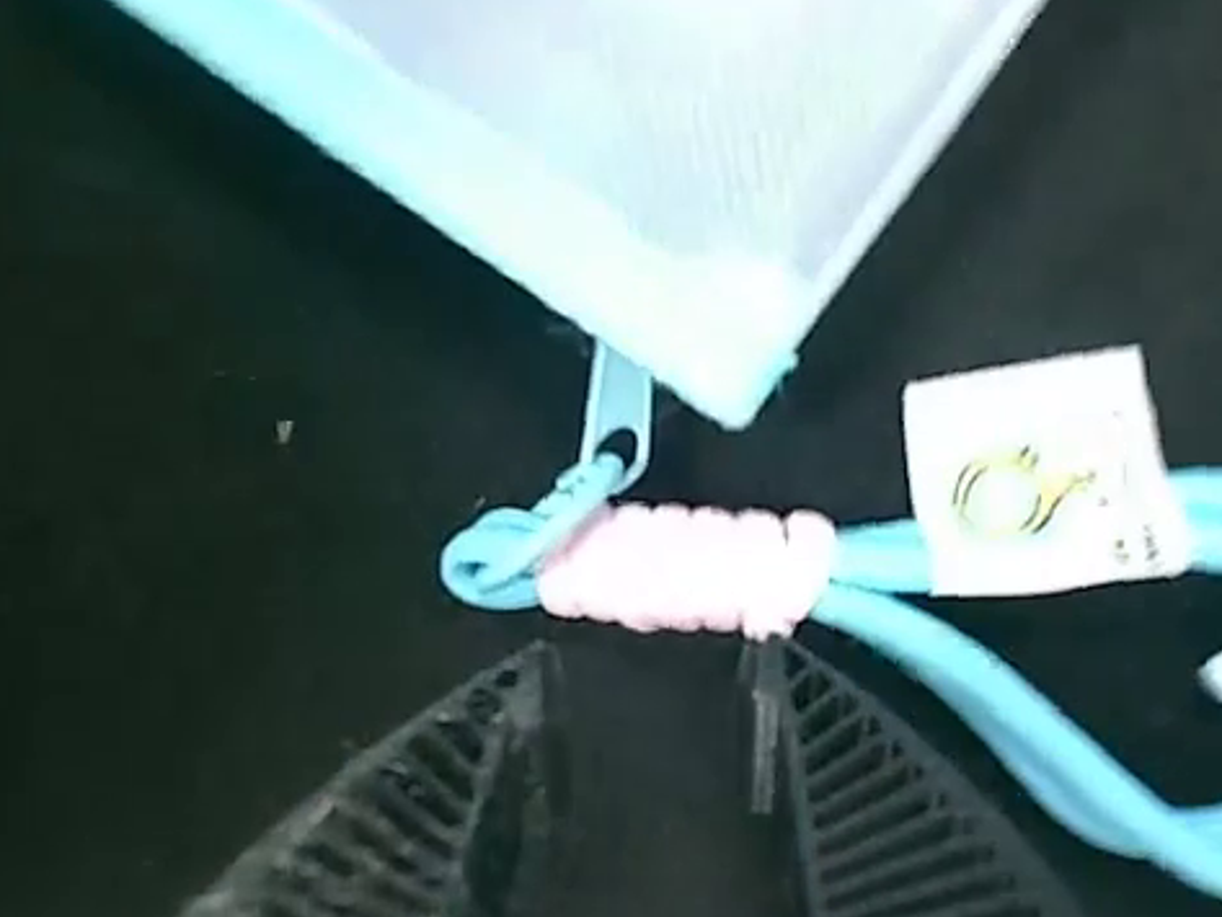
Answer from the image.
Which direction, right or left, gets the pink wrap at (678, 569) over to the white tag at (1032, 473)? Answer: right
Which direction in the image, down or up, should the pink wrap at (678, 569) be moved toward the blue strap at (1037, 745)? Answer: down
The pink wrap at (678, 569) is the destination. Which way should the blue strap at (1037, 745) be pushed: left or right? Answer: left
Starting at the white tag at (1032, 473) in the picture, would you move down or up to reach the blue strap at (1037, 745)? Answer: down
Is the white tag at (1032, 473) less than 0.01 metres wide? Answer: No.
